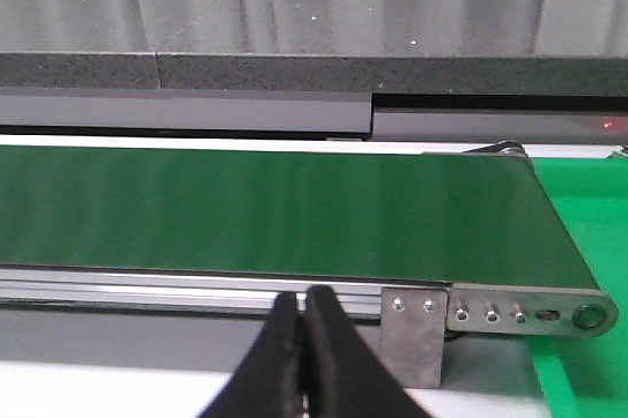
I need the distance from the fingertips to the green tray at (607, 387). (in centimeters)
Answer:
27.1
Is the metal bracket right of the gripper or left of it?
Answer:
right
Give me the depth of the metal bracket. (in centimeters)
Answer:
29.6
